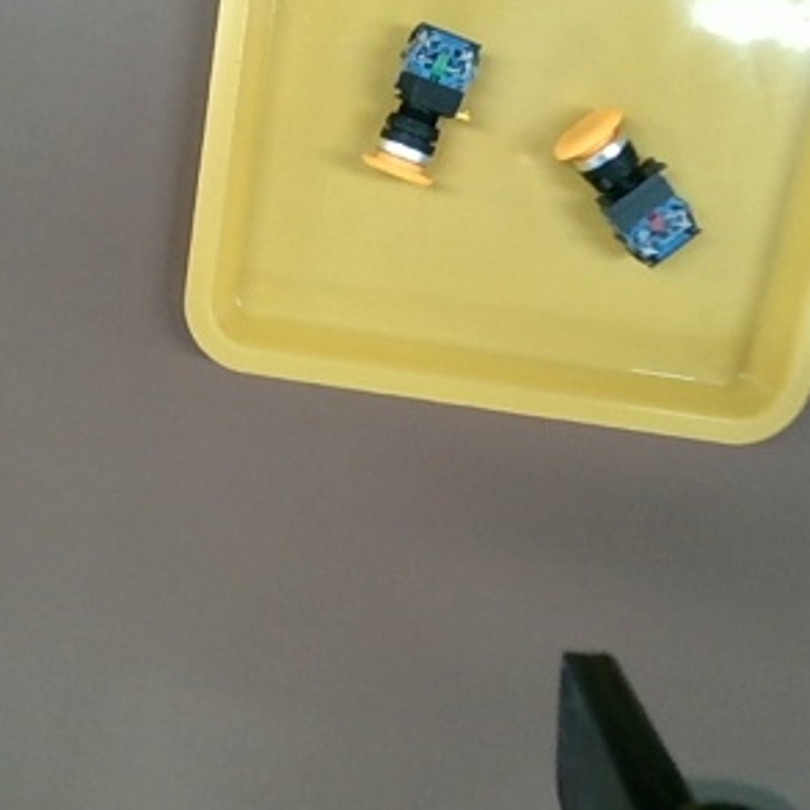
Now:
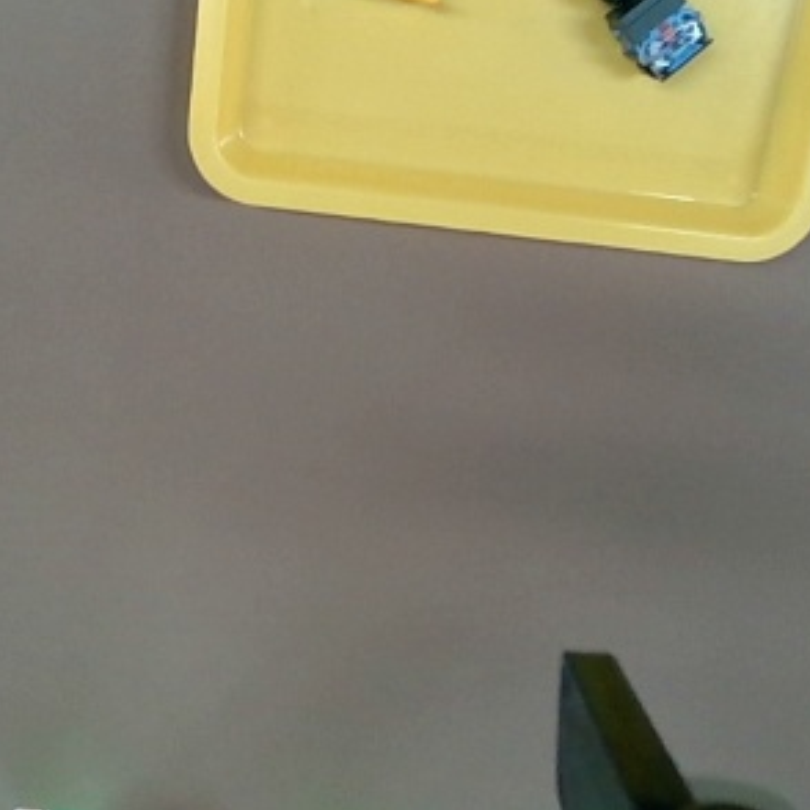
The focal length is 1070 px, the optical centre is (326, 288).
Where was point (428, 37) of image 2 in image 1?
[422, 214]
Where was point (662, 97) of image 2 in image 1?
[652, 280]
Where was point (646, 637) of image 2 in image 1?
hidden
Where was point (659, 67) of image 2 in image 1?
[648, 254]
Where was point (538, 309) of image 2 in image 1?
[526, 480]
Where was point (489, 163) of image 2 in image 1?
[479, 337]
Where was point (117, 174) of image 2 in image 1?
[114, 335]
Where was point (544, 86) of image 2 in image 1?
[535, 265]
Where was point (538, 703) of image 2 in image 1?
out of view
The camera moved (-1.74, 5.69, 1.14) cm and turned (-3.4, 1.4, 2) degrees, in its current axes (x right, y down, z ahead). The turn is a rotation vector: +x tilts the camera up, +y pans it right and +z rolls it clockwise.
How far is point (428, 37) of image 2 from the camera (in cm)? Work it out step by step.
Match in image 1: (422, 214)
Lens distortion: small
Corrected for the turn = (422, 214) rotated by (3.4, -1.4, -2) degrees = (392, 147)
Shift in y = 147 - 37 = 110 px
Pixels from centre = 147 - 288 = -141 px
Depth = (focal length · move down - pixels from centre · move ahead) / shift = (1070 · 5.69 - (-141) · 1.14) / 110 = (6088.3 - (-160.74)) / 110 = 6249.04 / 110 = 56.8 cm
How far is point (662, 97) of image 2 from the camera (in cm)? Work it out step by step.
Match in image 1: (652, 280)
Lens distortion: small
Corrected for the turn = (652, 280) rotated by (3.4, -1.4, -2) degrees = (623, 206)
Shift in y = 206 - 97 = 109 px
Pixels from centre = 206 - 288 = -82 px
Depth = (focal length · move down - pixels from centre · move ahead) / shift = (1070 · 5.69 - (-82) · 1.14) / 109 = (6088.3 - (-93.48)) / 109 = 6181.78 / 109 = 56.7 cm
